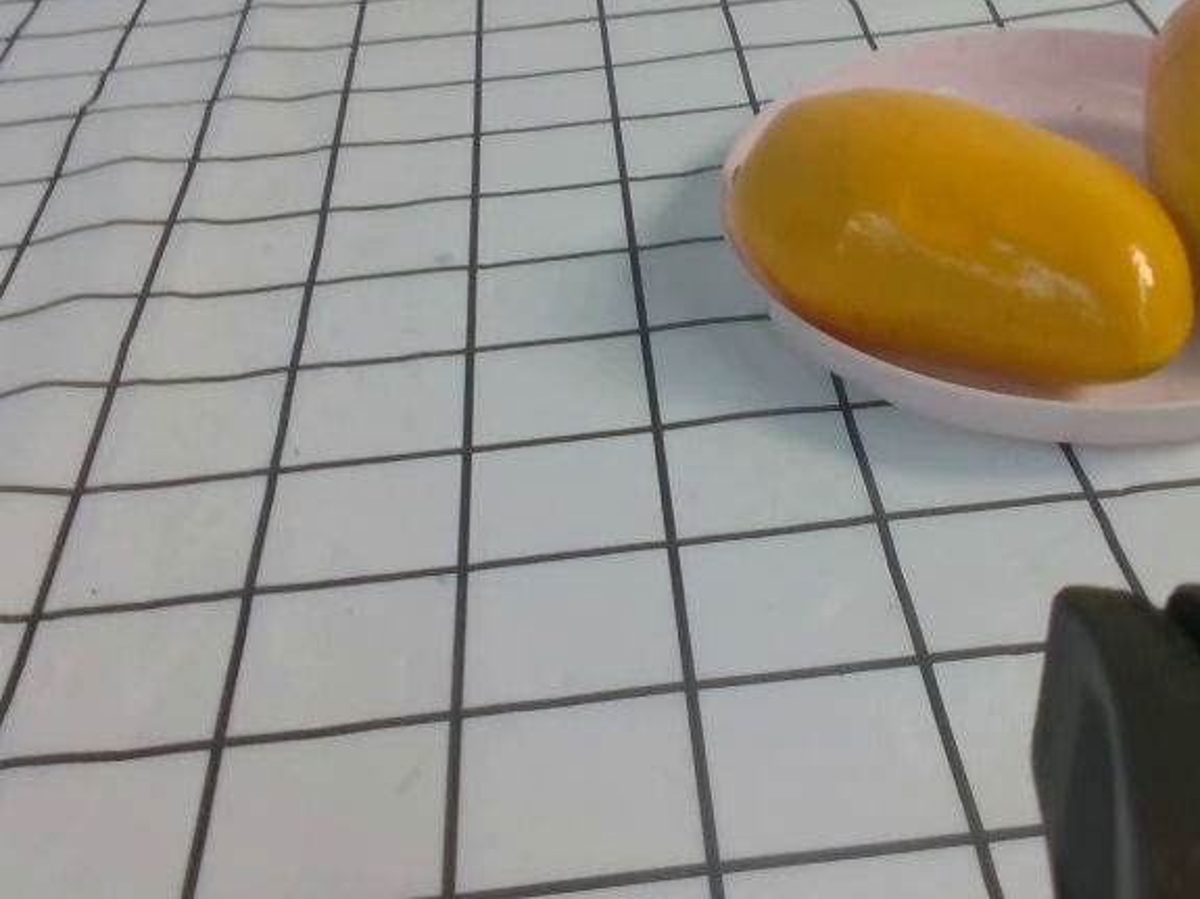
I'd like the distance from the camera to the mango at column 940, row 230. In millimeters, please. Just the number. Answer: 290
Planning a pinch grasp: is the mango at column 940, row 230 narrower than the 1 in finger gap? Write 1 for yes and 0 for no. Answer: 0
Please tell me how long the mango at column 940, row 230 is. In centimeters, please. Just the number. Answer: 11.5
